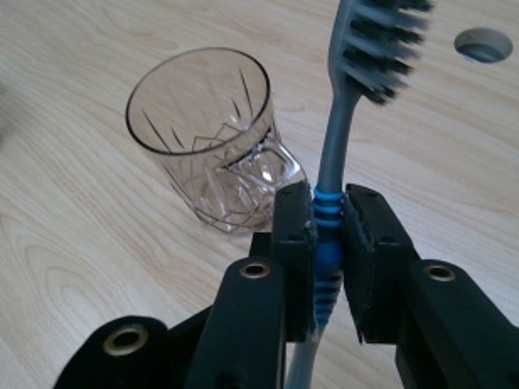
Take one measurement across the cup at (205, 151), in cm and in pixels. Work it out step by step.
Actual size ≈ 6.6 cm
Opposite edges: (171, 179), (270, 101)
Size in pixels = √((270 - 171)² + (179 - 101)²) = 126 px
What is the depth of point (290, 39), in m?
0.36
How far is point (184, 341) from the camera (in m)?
0.07
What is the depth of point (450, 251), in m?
0.24
